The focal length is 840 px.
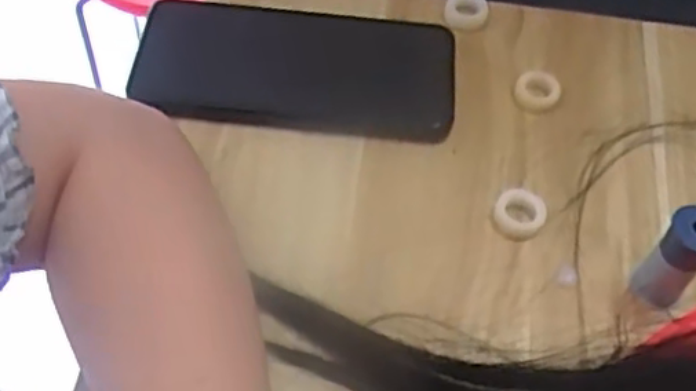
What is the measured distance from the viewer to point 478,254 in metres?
0.382

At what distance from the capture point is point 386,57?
0.468m

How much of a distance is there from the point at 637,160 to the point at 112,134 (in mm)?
251

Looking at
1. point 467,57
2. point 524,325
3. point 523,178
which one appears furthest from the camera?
point 467,57

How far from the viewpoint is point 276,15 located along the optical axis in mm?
458

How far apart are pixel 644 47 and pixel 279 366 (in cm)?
26.5

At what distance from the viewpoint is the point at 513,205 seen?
0.392m

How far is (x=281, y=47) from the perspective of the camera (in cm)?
47.2

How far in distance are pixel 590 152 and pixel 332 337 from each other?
16.2cm

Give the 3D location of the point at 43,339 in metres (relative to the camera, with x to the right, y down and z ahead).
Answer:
(-0.195, 0.092, 0.531)

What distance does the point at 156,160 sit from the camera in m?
0.337

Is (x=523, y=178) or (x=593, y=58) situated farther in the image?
(x=593, y=58)

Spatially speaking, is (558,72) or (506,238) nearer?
(506,238)

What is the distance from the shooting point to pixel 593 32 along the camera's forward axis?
1.530 ft

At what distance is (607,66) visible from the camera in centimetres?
44.6

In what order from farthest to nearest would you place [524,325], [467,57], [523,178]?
[467,57] → [523,178] → [524,325]

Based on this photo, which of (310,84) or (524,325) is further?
(310,84)

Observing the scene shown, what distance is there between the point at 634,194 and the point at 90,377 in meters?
0.261

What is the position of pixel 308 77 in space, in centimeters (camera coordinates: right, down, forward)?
(-2.3, -6.8, 48.4)

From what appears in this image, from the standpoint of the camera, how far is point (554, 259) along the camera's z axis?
1.251ft

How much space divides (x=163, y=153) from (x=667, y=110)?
0.254m

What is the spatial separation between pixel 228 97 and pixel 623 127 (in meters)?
0.221

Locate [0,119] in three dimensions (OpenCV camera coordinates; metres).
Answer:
(-0.121, -0.027, 0.289)
